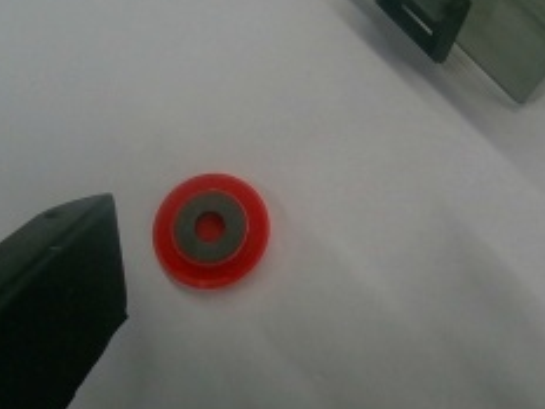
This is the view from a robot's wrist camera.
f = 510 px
What's the depth of the red disc located at (x=210, y=222) in this frame?
12.8 cm
What would you say the width of the red disc located at (x=210, y=222) is?
2.9 cm
